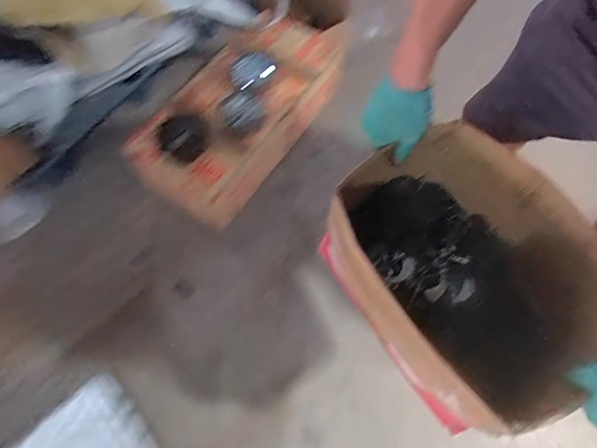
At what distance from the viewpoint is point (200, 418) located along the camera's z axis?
1.108 m

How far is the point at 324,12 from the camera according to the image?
4.517 ft

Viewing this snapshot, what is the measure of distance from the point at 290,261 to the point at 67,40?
0.842 metres

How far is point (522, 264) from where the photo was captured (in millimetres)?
563

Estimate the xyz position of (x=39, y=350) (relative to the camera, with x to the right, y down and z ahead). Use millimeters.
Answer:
(-703, 342, 1048)

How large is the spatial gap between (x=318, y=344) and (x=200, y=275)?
42.2cm

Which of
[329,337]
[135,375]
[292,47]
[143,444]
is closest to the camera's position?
[143,444]

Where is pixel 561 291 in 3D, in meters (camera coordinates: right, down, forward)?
(0.357, 0.092, 0.524)

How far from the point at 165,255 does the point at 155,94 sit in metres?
0.644

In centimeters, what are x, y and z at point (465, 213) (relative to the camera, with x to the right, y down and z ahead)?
(27.1, -1.7, 62.6)

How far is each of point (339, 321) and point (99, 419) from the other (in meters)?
0.585

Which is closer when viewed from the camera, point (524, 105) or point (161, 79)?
point (524, 105)

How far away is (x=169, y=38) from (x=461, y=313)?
1.216 m

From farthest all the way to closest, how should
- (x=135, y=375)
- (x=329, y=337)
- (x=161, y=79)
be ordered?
(x=161, y=79)
(x=135, y=375)
(x=329, y=337)

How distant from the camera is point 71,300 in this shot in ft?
3.676

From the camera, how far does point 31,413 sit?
1.018m

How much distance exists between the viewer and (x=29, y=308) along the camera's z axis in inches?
43.84

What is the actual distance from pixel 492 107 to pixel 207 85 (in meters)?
0.850

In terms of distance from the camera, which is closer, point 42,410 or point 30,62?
point 42,410

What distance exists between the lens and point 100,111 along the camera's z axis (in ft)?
4.326

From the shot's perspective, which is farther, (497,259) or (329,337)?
(329,337)

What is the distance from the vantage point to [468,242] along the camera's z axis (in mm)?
610

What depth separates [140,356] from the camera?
1.128m
